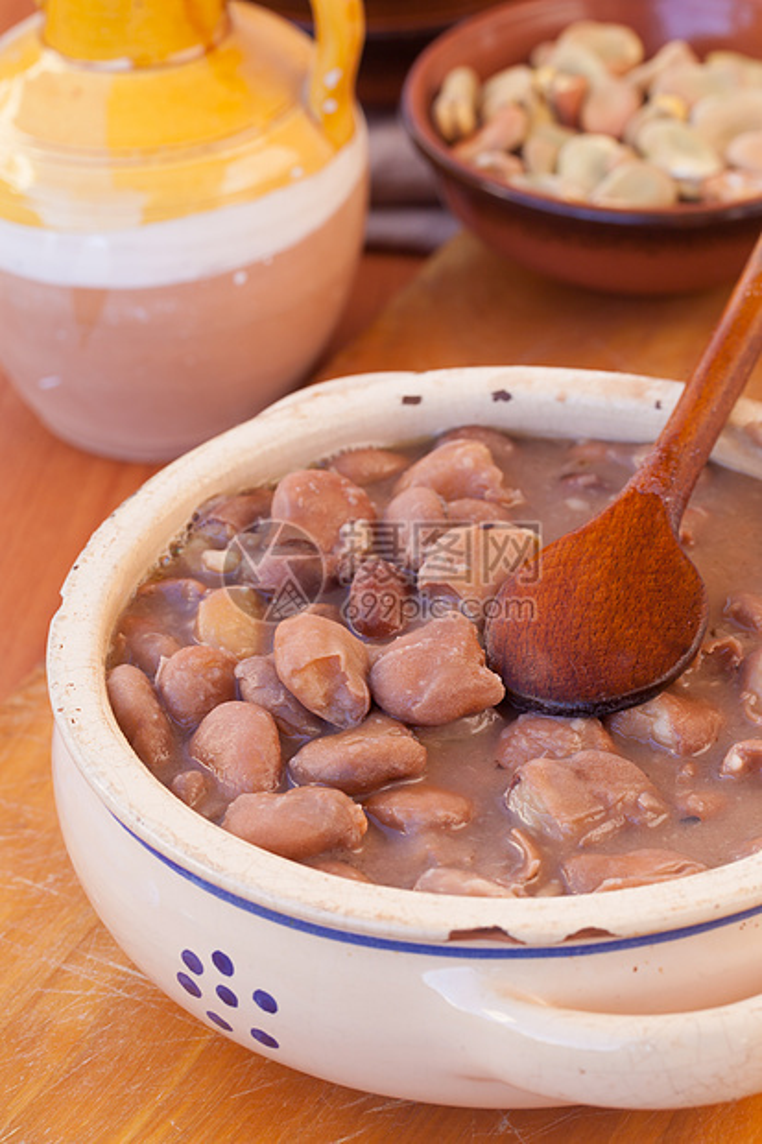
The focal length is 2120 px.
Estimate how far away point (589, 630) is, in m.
0.385
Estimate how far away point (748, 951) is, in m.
0.333
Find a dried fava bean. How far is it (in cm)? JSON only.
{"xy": [583, 798], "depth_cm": 35.5}
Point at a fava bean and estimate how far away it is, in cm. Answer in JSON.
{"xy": [297, 822], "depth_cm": 34.6}
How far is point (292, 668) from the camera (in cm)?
36.9
